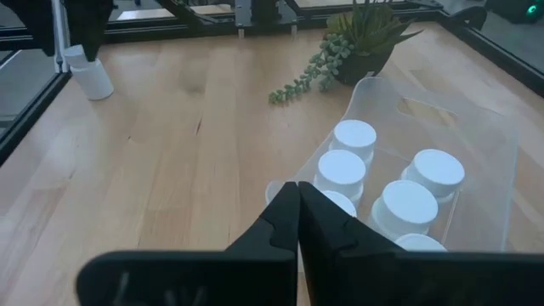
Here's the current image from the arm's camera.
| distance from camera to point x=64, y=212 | 275 millimetres |
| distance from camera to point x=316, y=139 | 340 millimetres |
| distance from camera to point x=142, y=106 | 401 millimetres |
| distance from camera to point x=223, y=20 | 559 millimetres |
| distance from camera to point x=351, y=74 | 396 millimetres |
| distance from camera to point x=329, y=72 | 397 millimetres |
